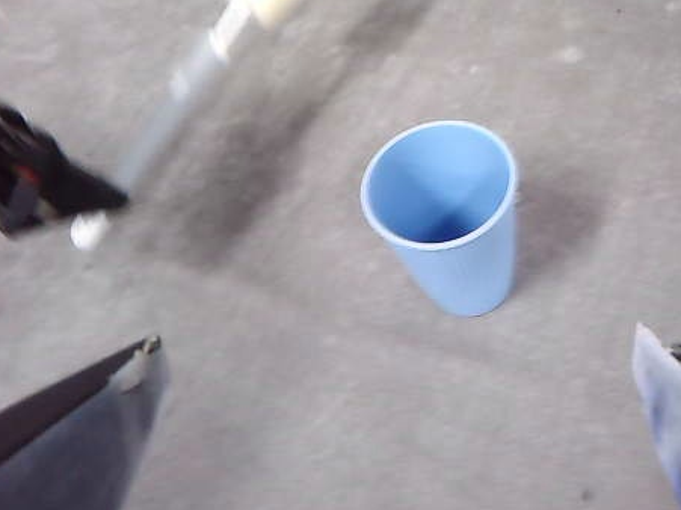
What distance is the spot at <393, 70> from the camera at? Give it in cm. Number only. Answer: 55.0
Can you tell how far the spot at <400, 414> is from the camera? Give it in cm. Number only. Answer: 40.2
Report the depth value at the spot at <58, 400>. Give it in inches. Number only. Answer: 4.1
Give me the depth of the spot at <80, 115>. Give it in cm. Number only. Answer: 63.4
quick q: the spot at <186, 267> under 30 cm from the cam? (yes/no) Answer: no
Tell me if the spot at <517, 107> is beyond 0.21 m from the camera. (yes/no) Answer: yes
